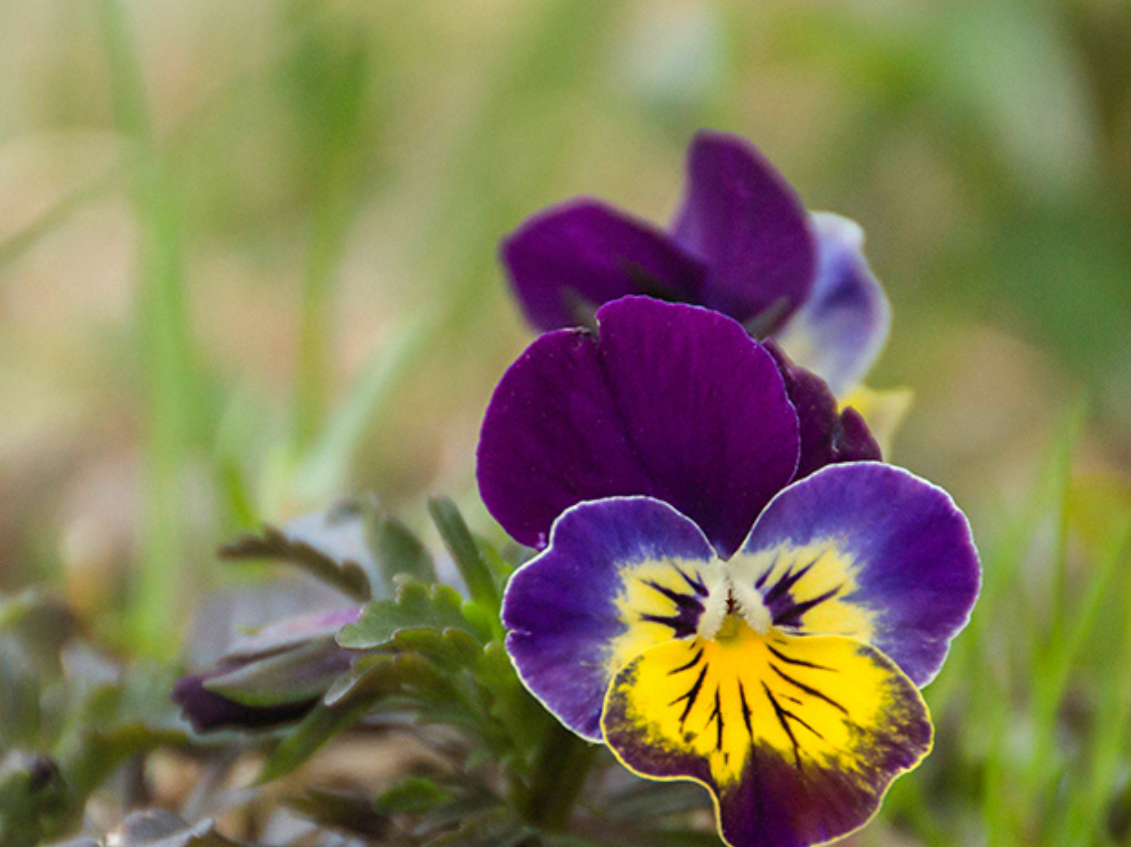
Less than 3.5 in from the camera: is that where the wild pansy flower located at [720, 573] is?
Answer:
No.
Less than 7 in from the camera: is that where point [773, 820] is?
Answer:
Yes.
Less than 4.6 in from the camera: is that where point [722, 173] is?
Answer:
No.
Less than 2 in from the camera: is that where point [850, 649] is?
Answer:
No.
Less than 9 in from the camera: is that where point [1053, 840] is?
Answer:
Yes.
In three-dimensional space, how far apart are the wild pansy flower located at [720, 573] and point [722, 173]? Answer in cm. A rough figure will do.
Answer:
About 3 cm.
